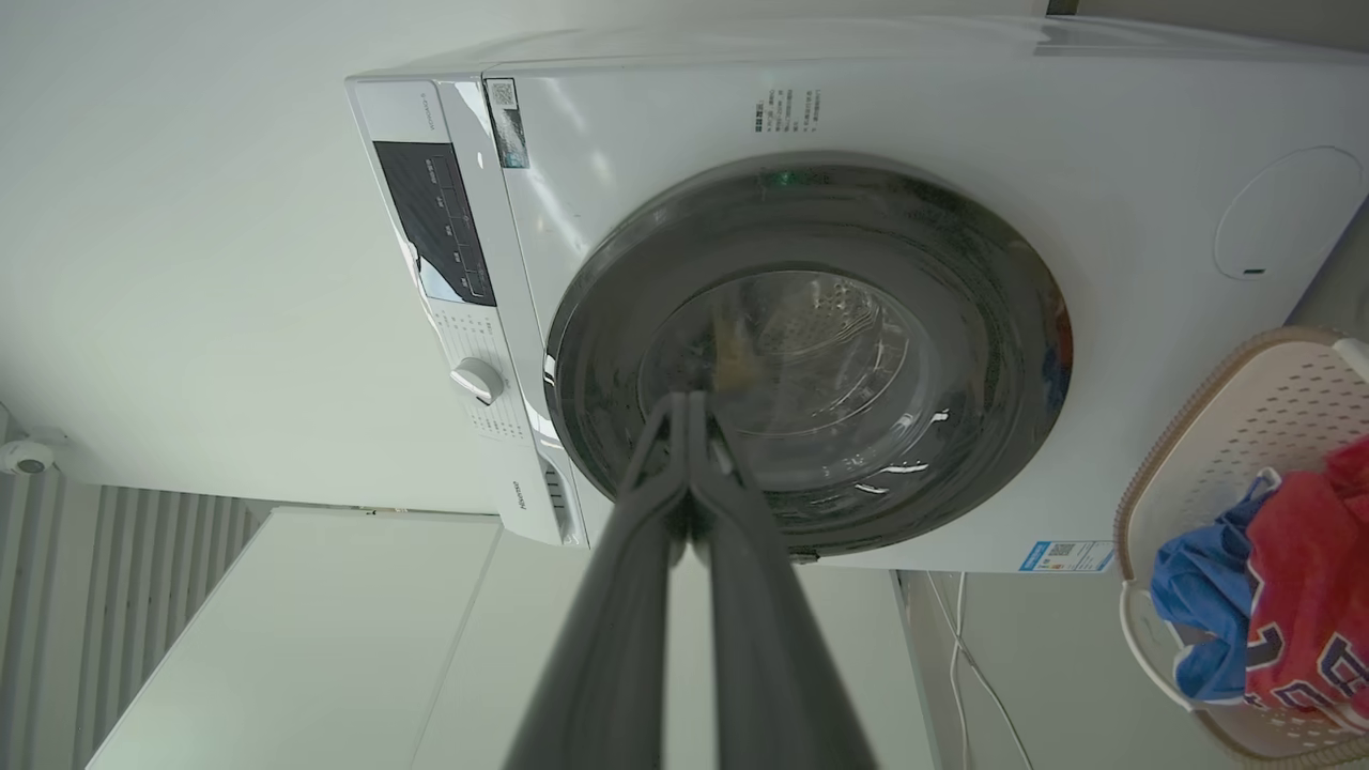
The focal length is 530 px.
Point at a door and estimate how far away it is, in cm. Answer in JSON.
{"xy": [994, 322], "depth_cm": 43.2}
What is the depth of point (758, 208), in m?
0.383
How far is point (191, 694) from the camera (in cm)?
129.8
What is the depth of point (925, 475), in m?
0.568
